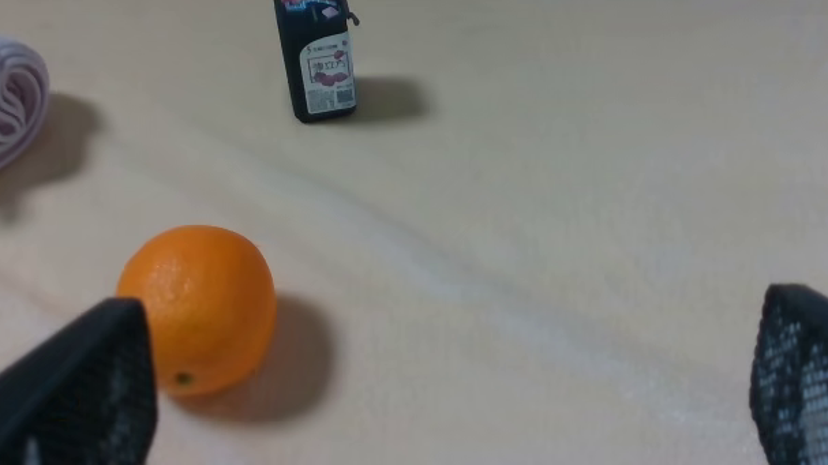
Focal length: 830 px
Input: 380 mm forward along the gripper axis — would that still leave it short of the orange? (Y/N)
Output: N
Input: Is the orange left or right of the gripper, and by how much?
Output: left by 97 mm
